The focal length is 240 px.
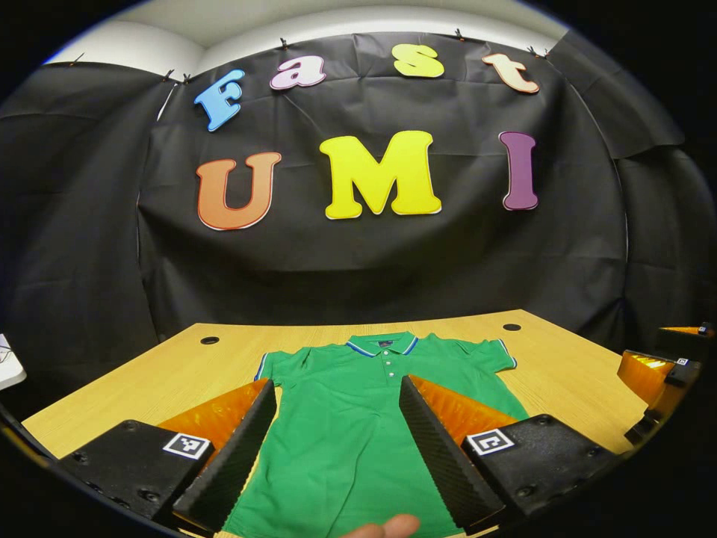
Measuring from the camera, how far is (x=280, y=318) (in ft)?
2.420

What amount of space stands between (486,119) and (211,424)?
109.6 cm

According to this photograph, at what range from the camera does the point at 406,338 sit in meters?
0.552

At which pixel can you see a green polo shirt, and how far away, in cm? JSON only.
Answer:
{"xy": [346, 418], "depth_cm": 28.6}

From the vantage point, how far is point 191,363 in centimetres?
40.9

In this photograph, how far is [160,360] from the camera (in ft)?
1.283

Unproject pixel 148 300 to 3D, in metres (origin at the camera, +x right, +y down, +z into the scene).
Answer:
(-0.812, 0.134, 0.659)

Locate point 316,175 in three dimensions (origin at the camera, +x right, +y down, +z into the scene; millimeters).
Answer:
(-131, -343, 715)

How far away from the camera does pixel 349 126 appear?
672 mm

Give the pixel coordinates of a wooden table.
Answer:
(562,365)

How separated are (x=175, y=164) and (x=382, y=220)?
2.806ft

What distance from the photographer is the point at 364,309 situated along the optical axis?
73.4 cm

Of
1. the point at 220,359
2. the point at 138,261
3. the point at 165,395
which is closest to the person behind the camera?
the point at 165,395

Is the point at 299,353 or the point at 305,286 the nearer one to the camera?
the point at 299,353

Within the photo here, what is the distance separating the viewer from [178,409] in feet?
0.813

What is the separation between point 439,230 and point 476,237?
0.137 metres

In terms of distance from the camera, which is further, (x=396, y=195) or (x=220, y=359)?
(x=396, y=195)

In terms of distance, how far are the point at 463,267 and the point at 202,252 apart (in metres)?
0.875

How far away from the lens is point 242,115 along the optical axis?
27.05 inches
